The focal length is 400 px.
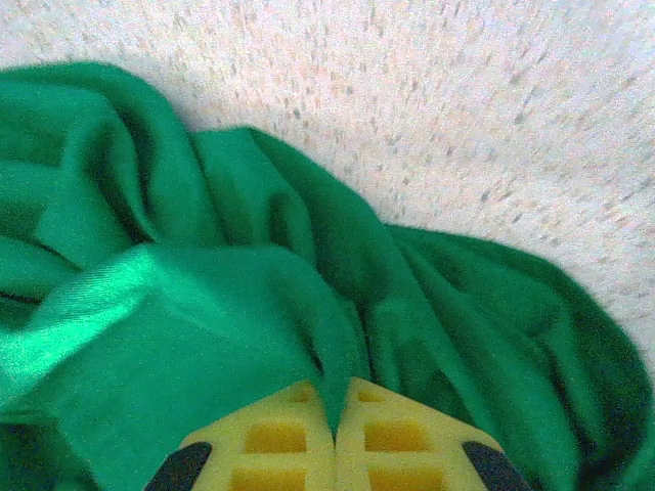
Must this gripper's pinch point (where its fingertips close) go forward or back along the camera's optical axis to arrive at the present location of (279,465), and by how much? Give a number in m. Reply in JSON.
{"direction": "back", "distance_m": 0.034}

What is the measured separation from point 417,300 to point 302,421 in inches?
3.32

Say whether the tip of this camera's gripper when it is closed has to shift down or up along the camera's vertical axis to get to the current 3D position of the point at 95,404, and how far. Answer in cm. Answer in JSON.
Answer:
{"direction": "down", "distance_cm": 2.2}

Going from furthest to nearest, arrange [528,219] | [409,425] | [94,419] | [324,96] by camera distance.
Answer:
1. [324,96]
2. [528,219]
3. [94,419]
4. [409,425]

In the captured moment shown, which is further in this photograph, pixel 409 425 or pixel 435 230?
pixel 435 230

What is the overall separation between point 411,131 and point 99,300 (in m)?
0.144

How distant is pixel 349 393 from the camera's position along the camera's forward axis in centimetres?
8.1

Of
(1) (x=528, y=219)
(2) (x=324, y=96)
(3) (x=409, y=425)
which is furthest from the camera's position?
(2) (x=324, y=96)

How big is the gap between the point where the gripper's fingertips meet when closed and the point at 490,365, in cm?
7.2

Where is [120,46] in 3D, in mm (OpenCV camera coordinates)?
(-121, -118, 230)

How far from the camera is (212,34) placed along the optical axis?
0.705 feet

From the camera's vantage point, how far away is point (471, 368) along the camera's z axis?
0.466ft

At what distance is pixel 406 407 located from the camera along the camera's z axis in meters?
0.074

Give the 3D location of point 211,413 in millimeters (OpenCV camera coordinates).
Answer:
(-40, 56, 135)

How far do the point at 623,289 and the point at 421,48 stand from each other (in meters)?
0.136

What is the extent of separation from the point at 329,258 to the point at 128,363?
82 mm

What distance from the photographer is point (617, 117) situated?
0.163m

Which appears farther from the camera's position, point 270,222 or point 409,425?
point 270,222

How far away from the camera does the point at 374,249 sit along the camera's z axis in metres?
0.155

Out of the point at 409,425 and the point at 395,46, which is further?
the point at 395,46

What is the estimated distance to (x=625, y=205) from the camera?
16.0cm

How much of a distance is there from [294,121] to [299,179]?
0.144ft

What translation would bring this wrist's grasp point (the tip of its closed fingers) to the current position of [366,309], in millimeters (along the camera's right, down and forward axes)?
(13, -12, 60)

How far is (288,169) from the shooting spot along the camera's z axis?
0.174m

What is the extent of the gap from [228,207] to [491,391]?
11.8cm

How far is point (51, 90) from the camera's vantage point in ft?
0.617

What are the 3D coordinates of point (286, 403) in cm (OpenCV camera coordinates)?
(-0.8, 3.0, 7.7)
